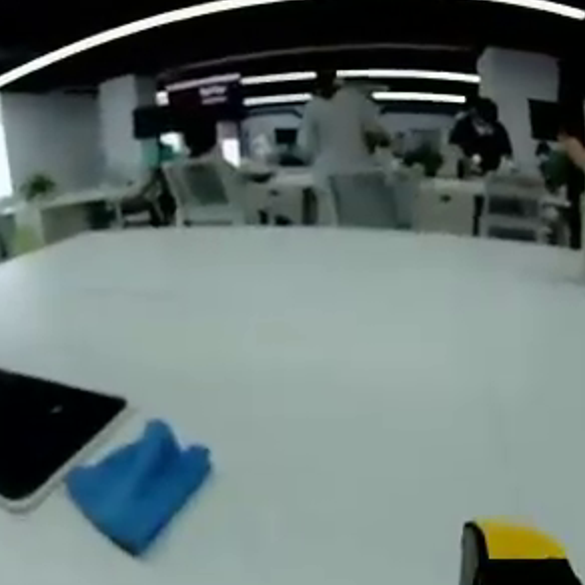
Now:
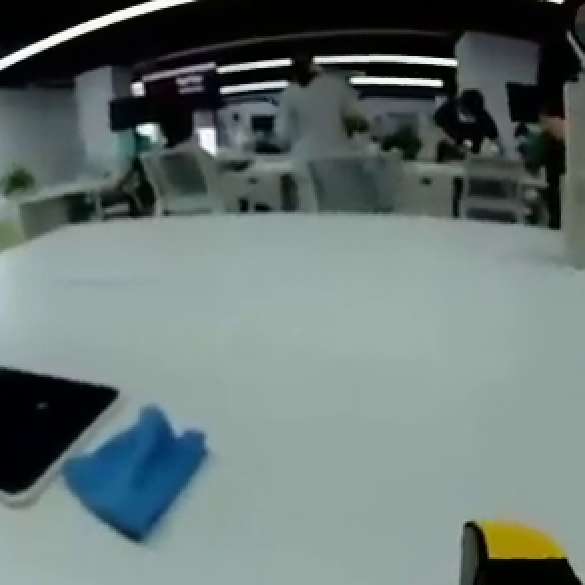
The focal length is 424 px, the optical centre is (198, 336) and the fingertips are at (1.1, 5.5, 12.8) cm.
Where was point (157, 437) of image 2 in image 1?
[161, 451]
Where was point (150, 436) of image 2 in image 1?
[154, 451]
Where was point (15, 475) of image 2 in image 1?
[17, 482]
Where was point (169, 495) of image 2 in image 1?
[170, 511]
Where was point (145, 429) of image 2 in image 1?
[149, 443]
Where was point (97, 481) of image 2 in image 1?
[98, 493]
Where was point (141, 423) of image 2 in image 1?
[145, 437]
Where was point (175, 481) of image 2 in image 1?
[177, 497]
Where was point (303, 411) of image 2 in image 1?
[311, 428]
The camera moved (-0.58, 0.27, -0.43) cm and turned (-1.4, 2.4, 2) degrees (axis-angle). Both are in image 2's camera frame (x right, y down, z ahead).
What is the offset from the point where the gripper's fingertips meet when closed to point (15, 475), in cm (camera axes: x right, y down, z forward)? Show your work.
Same point in image 1: (17, 482)
Lens distortion: too large to triangulate
Estimated depth ≈ 30.6 cm
Right of the camera ≈ -14.8 cm
Down from the camera ≈ 11.2 cm
Offset = (right, down, depth) − fingertips = (-14.8, 11.2, 30.6) − (1.1, 5.5, 12.8) = (-15.9, 5.7, 17.8) cm
Between the fingers? no
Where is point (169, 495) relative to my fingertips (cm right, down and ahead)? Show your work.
Same point in image 1: (170, 511)
Lens distortion: too large to triangulate
Estimated depth ≈ 27.5 cm
Right of the camera ≈ -2.0 cm
Down from the camera ≈ 10.9 cm
Offset = (right, down, depth) − fingertips = (-2.0, 10.9, 27.5) − (1.1, 5.5, 12.8) = (-3.1, 5.4, 14.7) cm
Between the fingers? no
